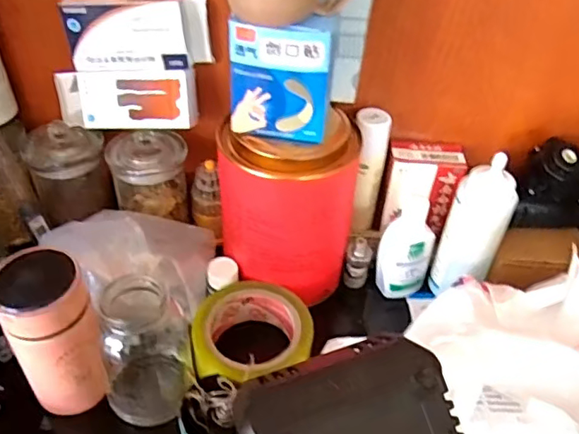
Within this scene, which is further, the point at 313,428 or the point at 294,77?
the point at 294,77

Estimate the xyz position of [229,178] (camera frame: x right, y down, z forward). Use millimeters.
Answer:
(-52, -34, 475)

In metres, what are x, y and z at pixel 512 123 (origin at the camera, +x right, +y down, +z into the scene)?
(0.223, -0.094, 0.549)

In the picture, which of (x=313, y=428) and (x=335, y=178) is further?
(x=335, y=178)

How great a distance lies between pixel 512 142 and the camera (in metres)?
0.565

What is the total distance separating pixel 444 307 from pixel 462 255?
85mm

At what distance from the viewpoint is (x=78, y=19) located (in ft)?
1.579

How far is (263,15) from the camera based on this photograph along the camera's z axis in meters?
0.383

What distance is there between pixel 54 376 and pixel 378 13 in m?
0.407

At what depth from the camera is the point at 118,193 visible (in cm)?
55.7

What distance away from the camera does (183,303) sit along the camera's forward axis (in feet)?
1.676

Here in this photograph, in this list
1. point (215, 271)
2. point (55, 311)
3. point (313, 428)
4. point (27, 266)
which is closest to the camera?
point (313, 428)

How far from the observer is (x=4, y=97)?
1.687 ft

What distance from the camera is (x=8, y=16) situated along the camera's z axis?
1.655ft

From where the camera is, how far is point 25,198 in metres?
0.535

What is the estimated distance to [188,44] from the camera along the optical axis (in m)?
0.513

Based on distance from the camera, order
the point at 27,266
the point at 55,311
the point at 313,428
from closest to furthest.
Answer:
the point at 313,428
the point at 55,311
the point at 27,266

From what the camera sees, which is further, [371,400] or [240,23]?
[240,23]

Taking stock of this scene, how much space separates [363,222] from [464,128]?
141mm

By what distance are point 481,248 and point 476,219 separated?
0.032 metres

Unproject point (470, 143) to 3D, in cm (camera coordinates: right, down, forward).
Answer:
(18.8, -7.6, 56.8)

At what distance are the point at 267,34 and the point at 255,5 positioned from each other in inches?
0.82

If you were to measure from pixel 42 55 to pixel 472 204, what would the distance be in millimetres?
435
